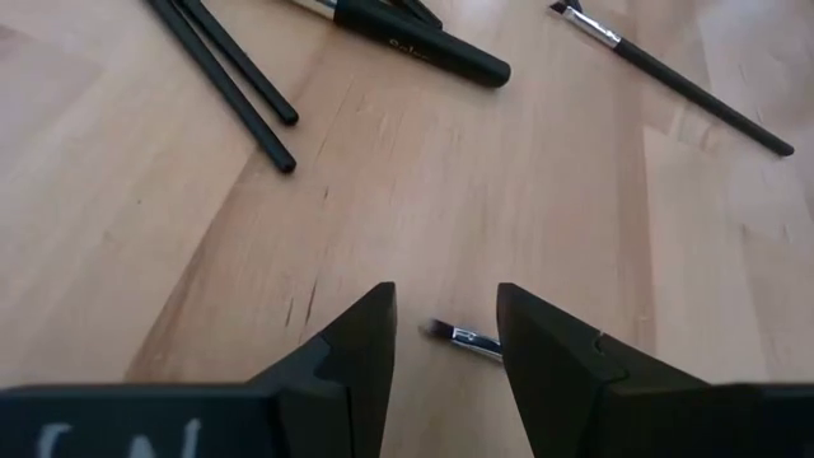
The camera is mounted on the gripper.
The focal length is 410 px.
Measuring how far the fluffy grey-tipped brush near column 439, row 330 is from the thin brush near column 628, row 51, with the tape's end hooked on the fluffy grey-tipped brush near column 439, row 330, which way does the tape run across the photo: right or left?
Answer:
right
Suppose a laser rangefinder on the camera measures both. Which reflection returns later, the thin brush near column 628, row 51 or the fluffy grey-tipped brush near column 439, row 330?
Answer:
the thin brush
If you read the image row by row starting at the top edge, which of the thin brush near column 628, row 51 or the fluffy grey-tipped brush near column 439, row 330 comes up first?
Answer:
the thin brush
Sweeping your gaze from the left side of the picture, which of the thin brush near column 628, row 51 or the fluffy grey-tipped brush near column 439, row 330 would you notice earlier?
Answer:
the fluffy grey-tipped brush
